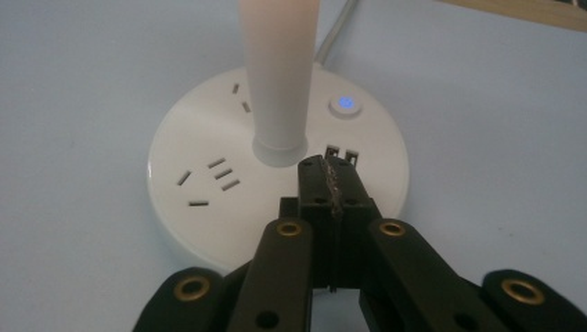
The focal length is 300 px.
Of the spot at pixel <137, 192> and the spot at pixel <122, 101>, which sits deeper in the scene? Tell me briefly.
Farther: the spot at pixel <122, 101>
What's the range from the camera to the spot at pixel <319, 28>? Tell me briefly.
0.239 metres from the camera.
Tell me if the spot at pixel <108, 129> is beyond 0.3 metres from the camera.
Nope.
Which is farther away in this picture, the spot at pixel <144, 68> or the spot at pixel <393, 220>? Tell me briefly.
The spot at pixel <144, 68> lies farther out.
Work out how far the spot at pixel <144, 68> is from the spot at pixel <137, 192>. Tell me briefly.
roughly 0.097 metres
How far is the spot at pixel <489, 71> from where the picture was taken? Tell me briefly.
Its depth is about 0.221 metres.
